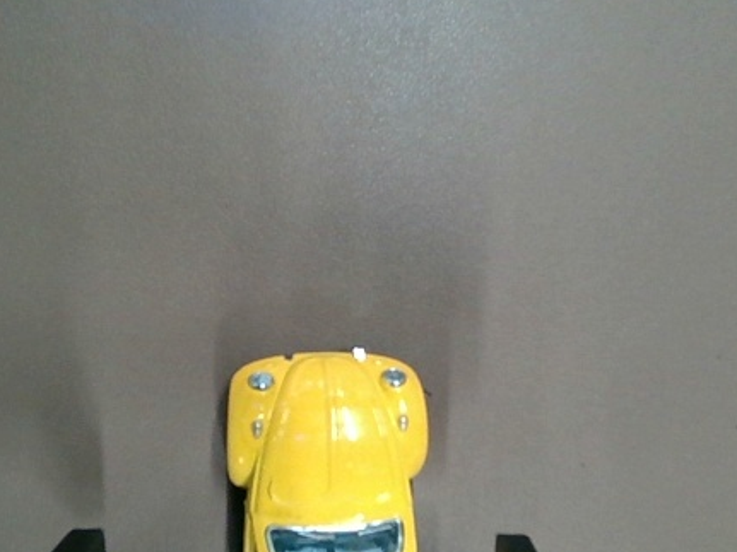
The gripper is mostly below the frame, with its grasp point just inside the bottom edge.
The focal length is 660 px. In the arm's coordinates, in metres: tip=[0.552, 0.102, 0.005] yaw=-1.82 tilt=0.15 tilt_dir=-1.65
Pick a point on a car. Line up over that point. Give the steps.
Car: at (325, 544)
Where the gripper would land: (306, 547)
Gap right in the picture ≈ 0.002 m
Gap up in the picture ≈ 0.011 m
Picture right, in the arm's axes = (cos(yaw), sin(yaw)) = (cos(-1.82), sin(-1.82)) = (-0.247, -0.969)
Picture up, in the arm's axes = (-sin(yaw), cos(yaw)) = (0.969, -0.247)
Move = gap right × picture right + gap up × picture up = 0.002 × (-0.247, -0.969) + 0.011 × (0.969, -0.247) = (0.010, -0.005) m
Target = tip + move = (0.552, 0.102) + (0.010, -0.005) = (0.562, 0.097) m
Distance to move = √(0.010² + (-0.005)²) = 0.011 m
Already lined up (within 0.02 m)? 0.011 < 0.02, so yes
